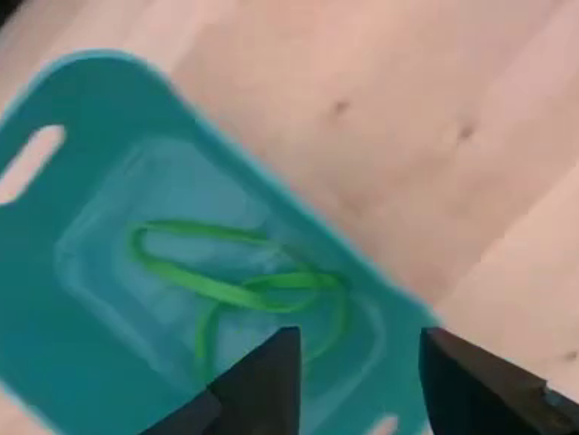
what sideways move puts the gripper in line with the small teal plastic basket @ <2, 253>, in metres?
Looks like 0.121 metres left.

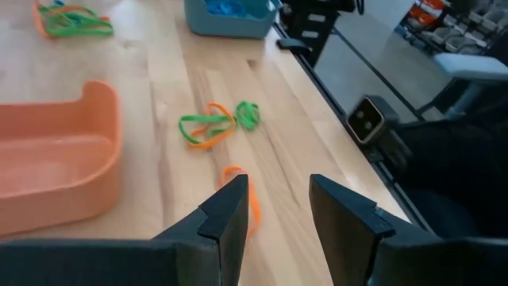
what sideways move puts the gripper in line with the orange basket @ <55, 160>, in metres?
Looks like 0.178 metres left.

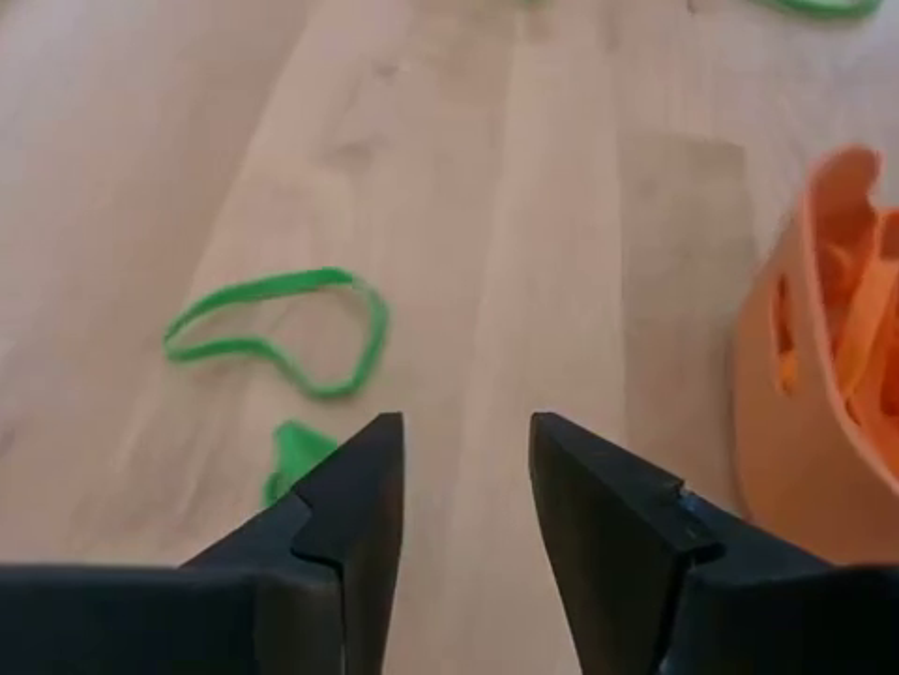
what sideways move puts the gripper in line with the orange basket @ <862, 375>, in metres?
Looks like 0.095 metres right.

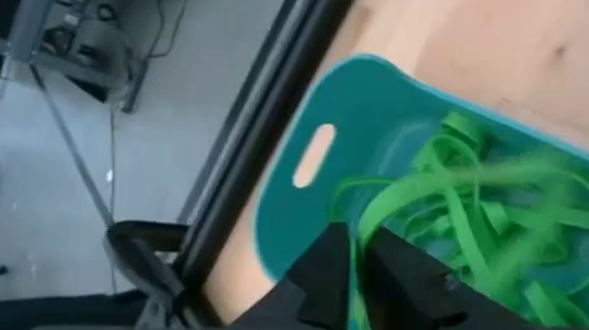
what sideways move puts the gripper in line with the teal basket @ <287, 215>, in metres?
Looks like 0.023 metres left.

